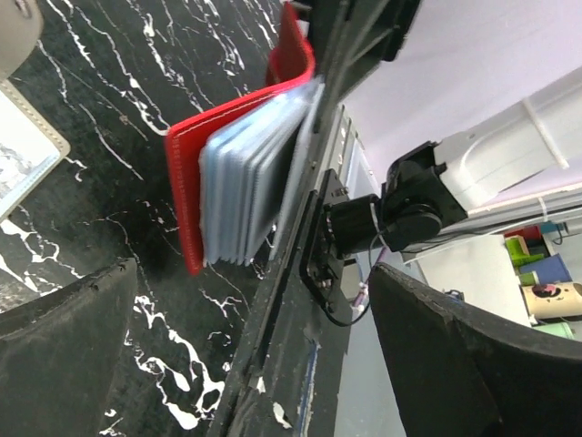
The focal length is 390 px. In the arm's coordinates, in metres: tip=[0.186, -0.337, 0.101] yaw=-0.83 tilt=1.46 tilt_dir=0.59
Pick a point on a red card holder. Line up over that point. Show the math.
Red card holder: at (292, 61)
Spot straight below the gripper: (98, 308)
Offset right in the picture ≈ 0.024 m
Offset up in the picture ≈ 0.134 m
Picture right, in the arm's axes = (cos(yaw), sin(yaw)) = (cos(-0.83), sin(-0.83)) = (0.675, -0.738)
Picture up, in the arm's axes = (-sin(yaw), cos(yaw)) = (0.738, 0.675)
Move = offset right * picture right + offset up * picture up = 0.024 * (0.675, -0.738) + 0.134 * (0.738, 0.675) = (0.115, 0.073) m
Goal = tip + move = (0.186, -0.337) + (0.115, 0.073) = (0.301, -0.264) m
Distance to move = sqrt(0.115^2 + 0.073^2) = 0.136 m
Lined up before the move (within 0.02 m)? 0.136 >= 0.02, so no
